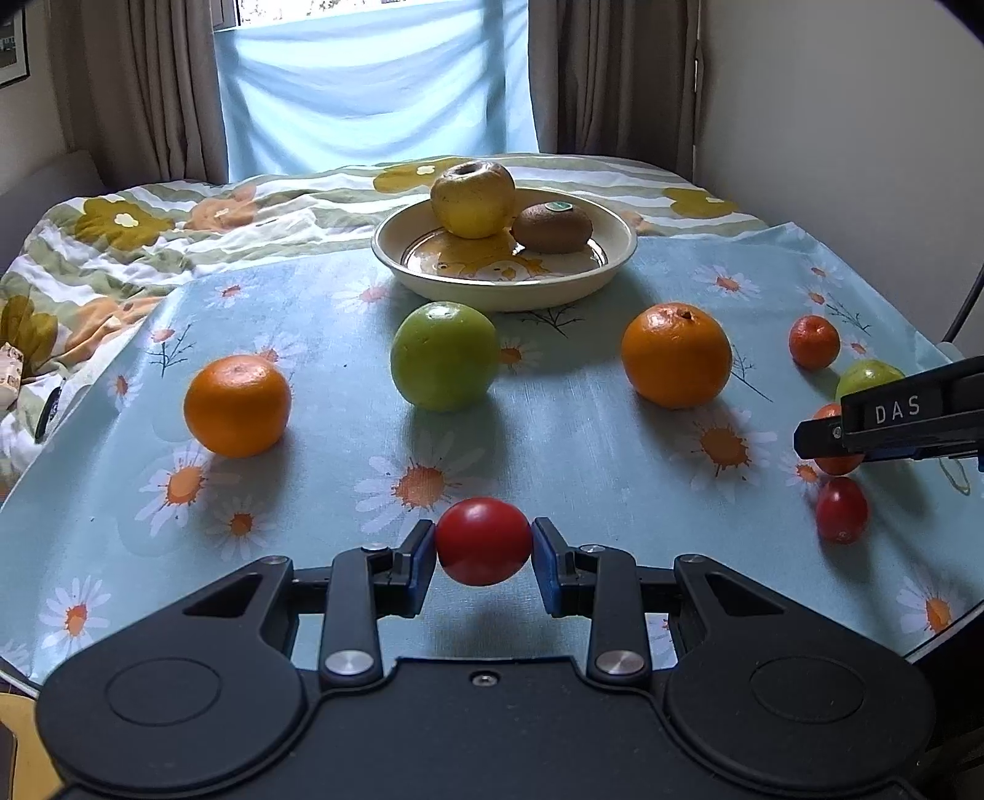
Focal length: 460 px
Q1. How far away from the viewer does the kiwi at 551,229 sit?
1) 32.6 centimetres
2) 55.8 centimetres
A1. 1

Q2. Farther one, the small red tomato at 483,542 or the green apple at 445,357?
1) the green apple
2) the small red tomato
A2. 1

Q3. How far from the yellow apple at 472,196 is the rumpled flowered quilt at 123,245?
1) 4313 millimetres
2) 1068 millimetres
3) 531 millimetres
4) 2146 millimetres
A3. 2

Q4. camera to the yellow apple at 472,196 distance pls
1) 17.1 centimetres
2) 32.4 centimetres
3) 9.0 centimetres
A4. 2

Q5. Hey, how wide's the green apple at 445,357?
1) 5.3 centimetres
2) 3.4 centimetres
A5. 1

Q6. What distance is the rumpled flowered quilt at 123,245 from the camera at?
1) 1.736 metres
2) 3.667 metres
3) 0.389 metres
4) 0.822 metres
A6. 4

